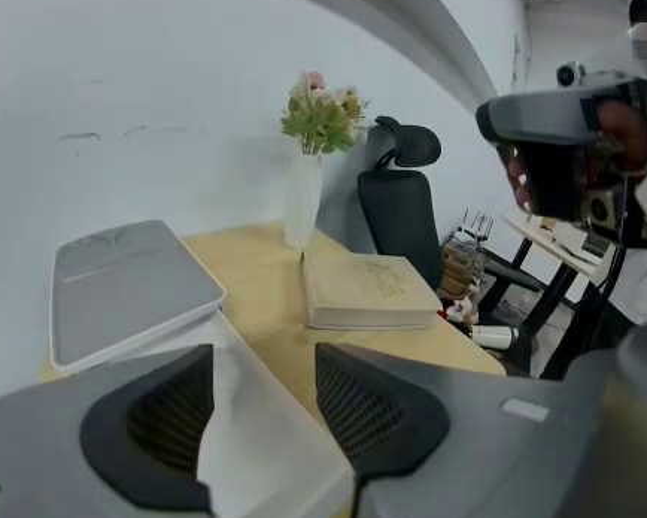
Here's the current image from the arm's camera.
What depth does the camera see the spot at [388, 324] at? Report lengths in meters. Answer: about 0.368 m
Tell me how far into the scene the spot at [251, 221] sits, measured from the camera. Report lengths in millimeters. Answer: about 594 mm
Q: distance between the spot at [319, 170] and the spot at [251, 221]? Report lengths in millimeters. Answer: about 257 mm
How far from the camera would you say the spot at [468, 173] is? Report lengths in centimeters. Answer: about 184.1 cm
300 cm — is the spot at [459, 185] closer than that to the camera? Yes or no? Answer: yes
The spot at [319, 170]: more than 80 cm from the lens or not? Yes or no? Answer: no
